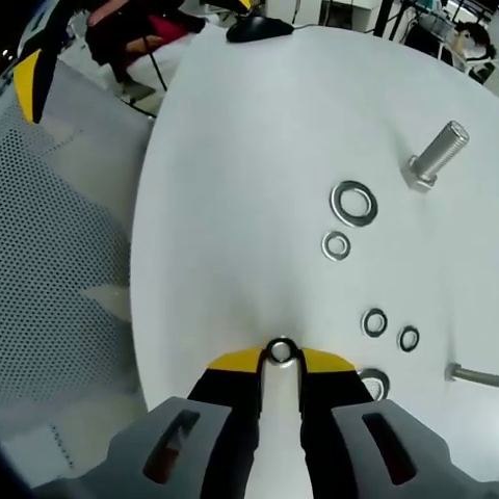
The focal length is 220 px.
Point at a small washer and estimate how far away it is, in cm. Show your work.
Location: (336, 245)
Endpoints: (325, 235), (346, 256)
Apparent size = sqrt((346 - 325)^2 + (256 - 235)^2) = 30 px
Physical size: about 1.8 cm
Depth = focal length * physical size / apparent size = 220 * 1.8 / 30 = 13.2 cm
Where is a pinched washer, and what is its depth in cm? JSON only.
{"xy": [282, 350], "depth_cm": 11.8}
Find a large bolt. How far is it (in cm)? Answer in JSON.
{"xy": [437, 154], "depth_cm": 10.9}
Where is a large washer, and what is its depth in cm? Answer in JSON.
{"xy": [355, 202], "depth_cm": 14.1}
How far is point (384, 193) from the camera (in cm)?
14.3
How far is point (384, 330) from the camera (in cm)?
12.0
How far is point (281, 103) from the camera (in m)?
0.17
